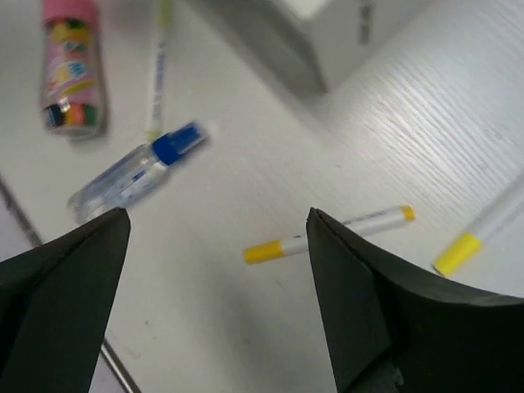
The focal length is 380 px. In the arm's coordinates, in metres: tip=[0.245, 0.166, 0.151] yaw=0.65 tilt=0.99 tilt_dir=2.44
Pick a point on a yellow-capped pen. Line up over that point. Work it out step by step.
Yellow-capped pen: pixel (294, 245)
Where the gripper would land: (283, 211)
Error right in the image ≈ 0.008 m
Error up in the image ≈ -0.025 m
Image right, in the arm's axes = (cos(yaw), sin(yaw)) = (cos(0.65), sin(0.65)) = (0.796, 0.605)
Image up, in the arm's axes = (-sin(yaw), cos(yaw)) = (-0.605, 0.796)
Move = error right × image right + error up × image up = 0.008 × (0.796, 0.605) + (-0.025) × (-0.605, 0.796) = (0.021, -0.015) m
New position = tip + move = (0.245, 0.166) + (0.021, -0.015) = (0.266, 0.151) m
Distance to move = √(0.021² + (-0.015)²) = 0.026 m
Lined up to begin with (within 0.02 m)? 0.026 ≥ 0.02, so no
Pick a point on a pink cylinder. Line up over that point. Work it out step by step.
Pink cylinder: pixel (71, 61)
Where the gripper would land: (283, 211)
Error right in the image ≈ -0.165 m
Error up in the image ≈ 0.119 m
Image right, in the arm's axes = (cos(yaw), sin(yaw)) = (cos(0.65), sin(0.65)) = (0.796, 0.605)
Image up, in the arm's axes = (-sin(yaw), cos(yaw)) = (-0.605, 0.796)
Move = error right × image right + error up × image up = -0.165 × (0.796, 0.605) + 0.119 × (-0.605, 0.796) = (-0.203, -0.005) m
New position = tip + move = (0.245, 0.166) + (-0.203, -0.005) = (0.042, 0.161) m
Distance to move = √((-0.203)² + (-0.005)²) = 0.203 m
Lined up to begin with (within 0.02 m)? 0.203 ≥ 0.02, so no
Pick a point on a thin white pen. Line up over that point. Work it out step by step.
Thin white pen: pixel (156, 70)
Where the gripper would land: (283, 211)
Error right in the image ≈ -0.107 m
Error up in the image ≈ 0.117 m
Image right, in the arm's axes = (cos(yaw), sin(yaw)) = (cos(0.65), sin(0.65)) = (0.796, 0.605)
Image up, in the arm's axes = (-sin(yaw), cos(yaw)) = (-0.605, 0.796)
Move = error right × image right + error up × image up = -0.107 × (0.796, 0.605) + 0.117 × (-0.605, 0.796) = (-0.156, 0.028) m
New position = tip + move = (0.245, 0.166) + (-0.156, 0.028) = (0.089, 0.194) m
Distance to move = √((-0.156)² + 0.028²) = 0.158 m
Lined up to begin with (within 0.02 m)? 0.158 ≥ 0.02, so no
